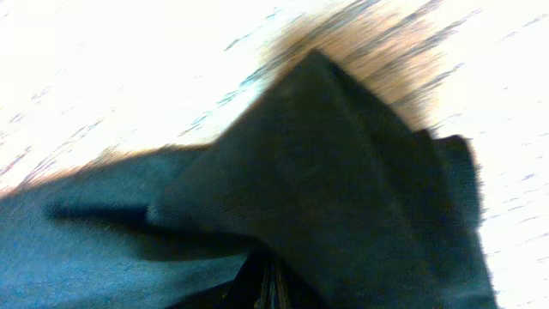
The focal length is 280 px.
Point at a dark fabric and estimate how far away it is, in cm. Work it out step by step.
Position in the image: (330, 187)
Endpoints: (60, 180), (474, 180)
Size in pixels = 474 - 60 = 414 px
Real size ≈ 13.9 cm
Depth = focal length * real size / size in pixels = 280 * 13.9 / 414 = 9.4 cm
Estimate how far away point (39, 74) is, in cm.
8.7
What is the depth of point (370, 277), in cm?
9.2
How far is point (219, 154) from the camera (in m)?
0.089
